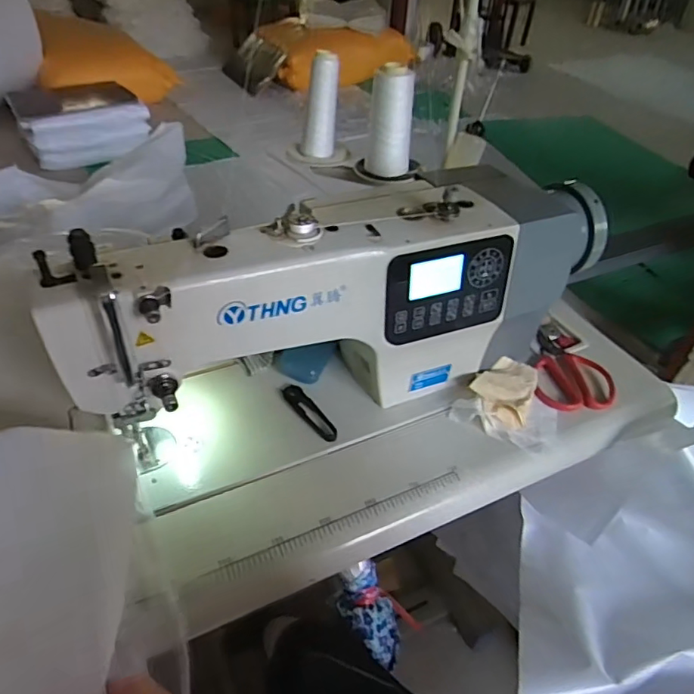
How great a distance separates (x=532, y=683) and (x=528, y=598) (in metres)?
0.13

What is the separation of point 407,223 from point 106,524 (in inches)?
16.06

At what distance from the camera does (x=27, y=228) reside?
5.253 feet

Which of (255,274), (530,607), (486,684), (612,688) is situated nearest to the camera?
(255,274)

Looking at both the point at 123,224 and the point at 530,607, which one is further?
the point at 123,224

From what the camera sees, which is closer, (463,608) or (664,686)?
(664,686)

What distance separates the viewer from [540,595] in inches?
27.11

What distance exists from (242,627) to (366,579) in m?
0.53

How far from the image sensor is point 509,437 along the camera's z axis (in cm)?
63.2

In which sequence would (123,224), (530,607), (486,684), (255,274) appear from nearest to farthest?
(255,274), (530,607), (486,684), (123,224)

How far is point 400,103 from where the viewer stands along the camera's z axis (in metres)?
0.86

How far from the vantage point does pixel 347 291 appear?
0.52m

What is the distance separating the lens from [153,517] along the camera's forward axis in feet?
1.70

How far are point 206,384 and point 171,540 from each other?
8.52 inches

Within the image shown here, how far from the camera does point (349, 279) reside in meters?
0.51

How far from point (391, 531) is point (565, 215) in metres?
0.40

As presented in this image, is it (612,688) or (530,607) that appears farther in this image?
(530,607)

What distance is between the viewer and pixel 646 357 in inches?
69.98

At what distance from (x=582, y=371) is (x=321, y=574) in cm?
43.6

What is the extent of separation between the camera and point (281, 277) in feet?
1.59

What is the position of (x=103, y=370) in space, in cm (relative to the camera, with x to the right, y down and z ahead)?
(-20.9, 2.0, 46.3)

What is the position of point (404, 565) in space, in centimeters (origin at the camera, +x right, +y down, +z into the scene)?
(13.4, 50.6, 125.2)

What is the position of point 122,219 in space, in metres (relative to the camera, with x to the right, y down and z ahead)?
(-0.699, -0.396, 1.678)
